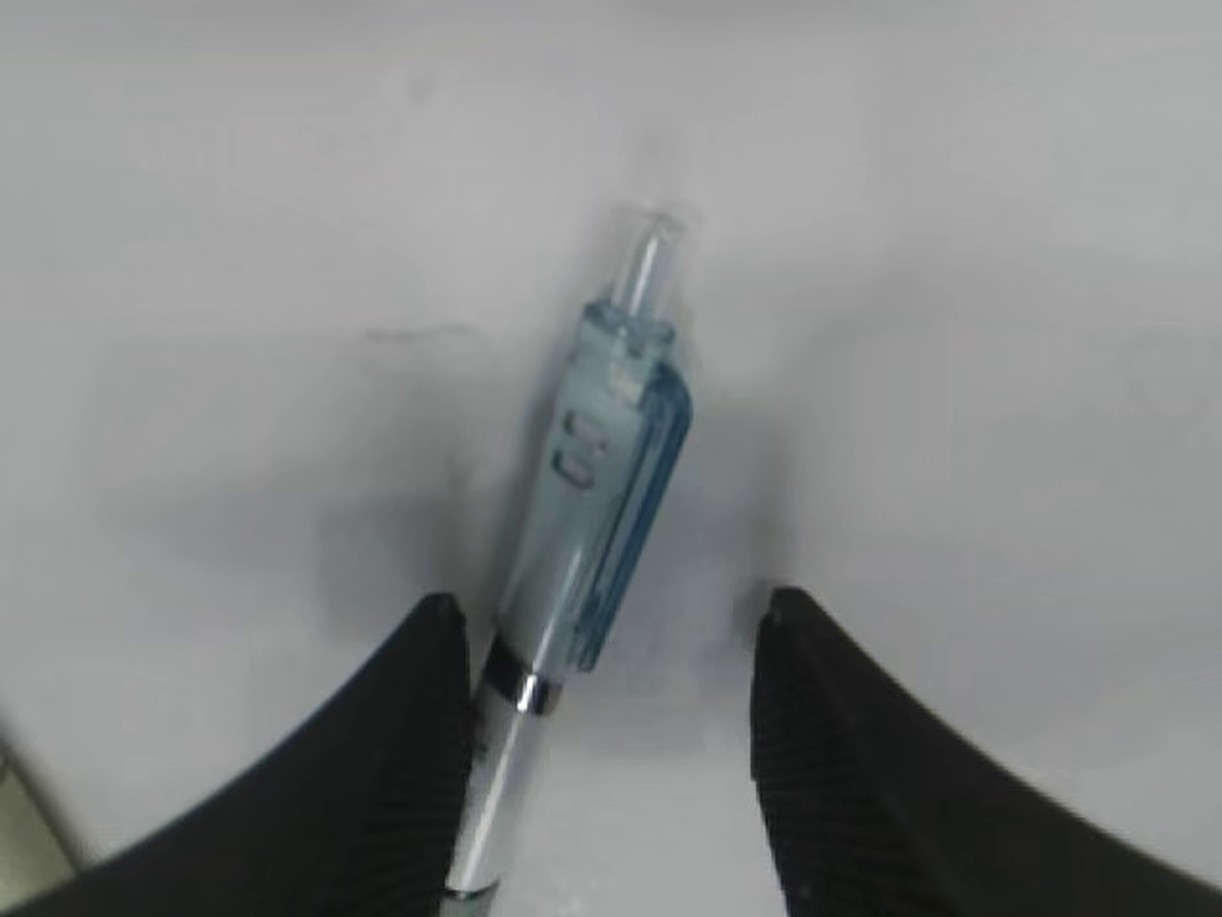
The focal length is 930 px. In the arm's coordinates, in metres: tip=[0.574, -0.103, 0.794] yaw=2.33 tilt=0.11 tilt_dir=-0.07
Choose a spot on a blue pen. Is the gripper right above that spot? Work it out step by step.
Blue pen: pixel (594, 518)
Spot straight below the gripper: (606, 619)
Error right in the picture ≈ -0.001 m
Error up in the picture ≈ 0.018 m
Picture right, in the arm's axes = (cos(yaw), sin(yaw)) = (cos(2.33), sin(2.33)) = (-0.688, 0.725)
Picture up, in the arm's axes = (-sin(yaw), cos(yaw)) = (-0.725, -0.688)
Move = error right × picture right + error up × picture up = -0.001 × (-0.688, 0.725) + 0.018 × (-0.725, -0.688) = (-0.012, -0.013) m
New position = tip + move = (0.574, -0.103) + (-0.012, -0.013) = (0.562, -0.116) m
Length of the move = √((-0.012)² + (-0.013)²) = 0.018 m
Lined up (within 0.02 m)? 0.018 < 0.02, so yes
